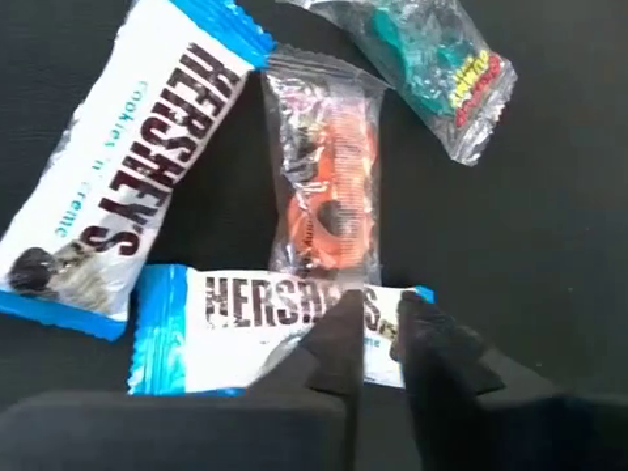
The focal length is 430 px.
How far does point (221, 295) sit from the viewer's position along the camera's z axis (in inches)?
4.50

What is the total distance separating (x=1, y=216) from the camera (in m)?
0.10

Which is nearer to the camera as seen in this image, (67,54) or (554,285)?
(67,54)

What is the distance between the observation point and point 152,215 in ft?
0.34

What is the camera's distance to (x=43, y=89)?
10.2 cm

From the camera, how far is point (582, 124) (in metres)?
0.16

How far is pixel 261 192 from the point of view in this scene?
0.12m

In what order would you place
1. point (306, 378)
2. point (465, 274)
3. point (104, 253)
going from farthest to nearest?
point (465, 274), point (104, 253), point (306, 378)

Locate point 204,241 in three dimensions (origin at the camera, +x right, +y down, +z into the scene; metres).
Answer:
(-0.030, 0.002, 0.120)

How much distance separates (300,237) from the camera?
0.12 meters

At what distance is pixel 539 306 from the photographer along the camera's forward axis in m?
0.17

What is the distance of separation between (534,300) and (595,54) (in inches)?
3.95

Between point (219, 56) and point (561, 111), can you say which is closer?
point (219, 56)

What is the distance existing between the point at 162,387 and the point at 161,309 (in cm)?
2.0

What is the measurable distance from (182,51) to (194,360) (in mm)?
74

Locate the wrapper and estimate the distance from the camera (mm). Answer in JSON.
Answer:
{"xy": [297, 308], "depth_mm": 120}

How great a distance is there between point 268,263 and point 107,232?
4.4 centimetres

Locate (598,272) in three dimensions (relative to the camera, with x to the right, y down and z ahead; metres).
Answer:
(0.129, 0.017, 0.181)
